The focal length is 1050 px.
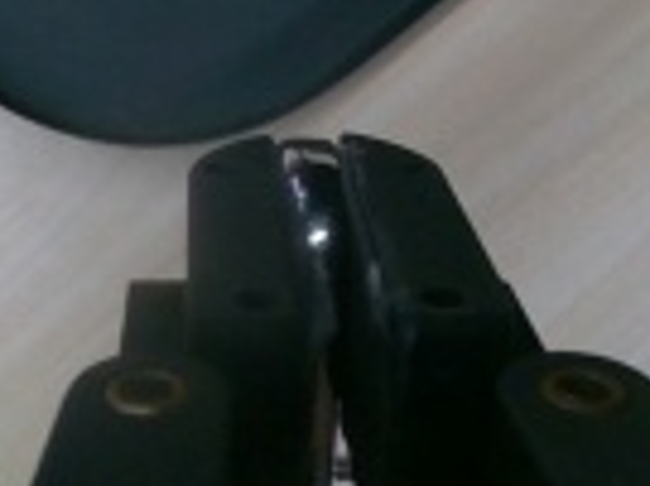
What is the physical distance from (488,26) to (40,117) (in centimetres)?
12.7

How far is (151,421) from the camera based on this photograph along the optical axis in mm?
70

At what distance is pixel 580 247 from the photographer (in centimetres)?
30.8

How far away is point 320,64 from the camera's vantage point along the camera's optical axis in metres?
0.29

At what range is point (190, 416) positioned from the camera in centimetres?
7.1

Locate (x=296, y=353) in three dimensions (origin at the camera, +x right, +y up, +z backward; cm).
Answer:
(-0.2, -0.8, -8.0)

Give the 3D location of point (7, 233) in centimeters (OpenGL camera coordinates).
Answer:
(-8.7, 0.3, -27.9)

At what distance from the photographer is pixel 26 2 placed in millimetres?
271

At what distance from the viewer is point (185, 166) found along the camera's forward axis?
0.28 metres

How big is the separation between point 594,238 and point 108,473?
260 millimetres

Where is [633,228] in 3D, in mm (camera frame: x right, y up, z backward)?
(87, 5, -310)

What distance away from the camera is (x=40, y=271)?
28.2 cm

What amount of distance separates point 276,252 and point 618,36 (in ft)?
0.78

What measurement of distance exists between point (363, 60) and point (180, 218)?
0.07 metres

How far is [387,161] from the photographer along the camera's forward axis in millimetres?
111

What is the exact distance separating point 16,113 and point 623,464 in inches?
8.87

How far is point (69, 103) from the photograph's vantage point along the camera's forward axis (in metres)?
0.28
